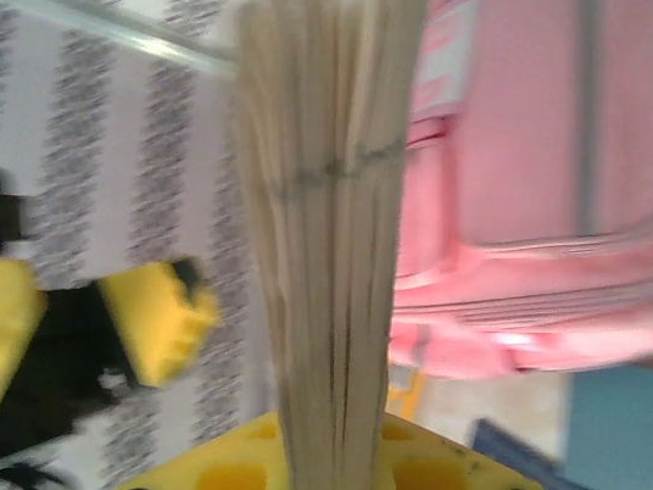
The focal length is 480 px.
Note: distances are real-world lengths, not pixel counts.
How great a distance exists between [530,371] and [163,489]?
1.111 feet

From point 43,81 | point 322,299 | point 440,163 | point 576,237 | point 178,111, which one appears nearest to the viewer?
point 322,299

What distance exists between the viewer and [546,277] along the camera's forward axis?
289 millimetres

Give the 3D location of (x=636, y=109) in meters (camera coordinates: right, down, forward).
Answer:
(0.163, -0.072, 0.251)

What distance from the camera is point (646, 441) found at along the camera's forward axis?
0.306 meters

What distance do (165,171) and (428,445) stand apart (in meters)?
0.803

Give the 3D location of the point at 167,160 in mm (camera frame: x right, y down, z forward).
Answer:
(-269, -143, 813)

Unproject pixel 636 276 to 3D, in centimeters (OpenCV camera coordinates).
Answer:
(16.3, 1.6, 24.9)

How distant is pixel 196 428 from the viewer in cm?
77.3

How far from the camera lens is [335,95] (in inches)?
2.05

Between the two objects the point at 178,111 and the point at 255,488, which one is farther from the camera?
the point at 178,111

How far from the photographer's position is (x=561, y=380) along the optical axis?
0.374 meters

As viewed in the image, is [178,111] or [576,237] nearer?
[576,237]

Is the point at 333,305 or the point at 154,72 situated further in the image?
the point at 154,72

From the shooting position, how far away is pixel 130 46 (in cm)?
80.5

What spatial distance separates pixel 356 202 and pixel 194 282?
161mm

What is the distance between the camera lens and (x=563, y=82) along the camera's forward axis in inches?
11.17

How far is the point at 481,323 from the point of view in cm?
32.6

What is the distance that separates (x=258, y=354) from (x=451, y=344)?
530 millimetres

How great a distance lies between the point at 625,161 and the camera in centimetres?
24.7

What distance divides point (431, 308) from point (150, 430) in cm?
56.7

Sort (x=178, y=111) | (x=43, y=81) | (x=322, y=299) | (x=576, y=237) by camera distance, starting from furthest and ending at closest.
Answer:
(x=178, y=111) → (x=43, y=81) → (x=576, y=237) → (x=322, y=299)

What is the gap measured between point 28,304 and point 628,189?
26.7 centimetres
